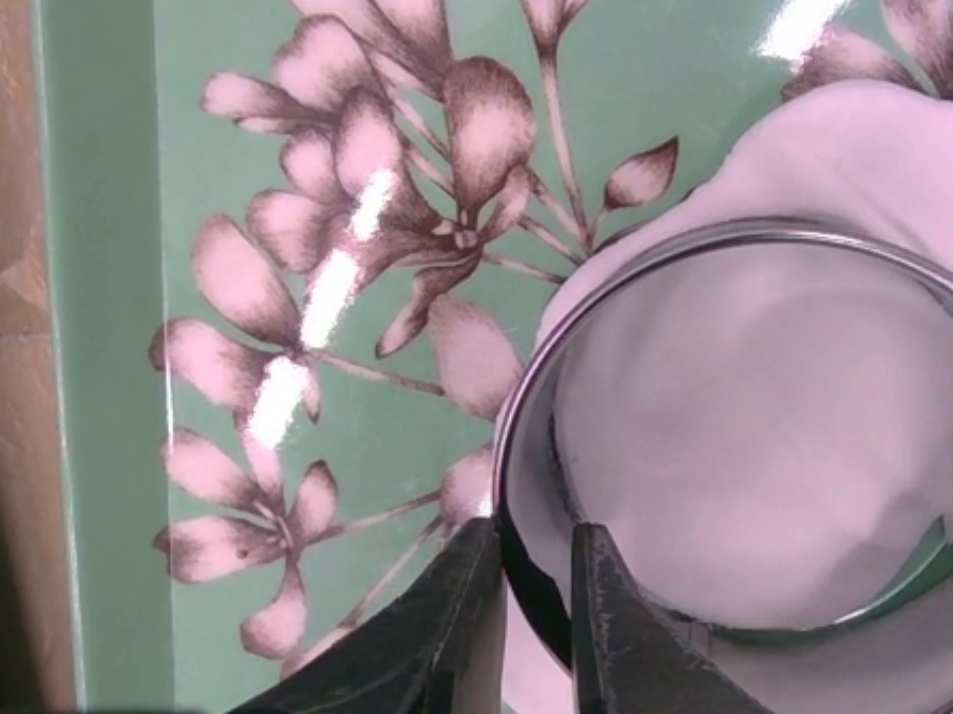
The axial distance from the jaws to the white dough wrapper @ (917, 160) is 4 cm.
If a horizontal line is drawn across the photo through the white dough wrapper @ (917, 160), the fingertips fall below it.
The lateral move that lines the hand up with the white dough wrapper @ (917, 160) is 6 cm right.
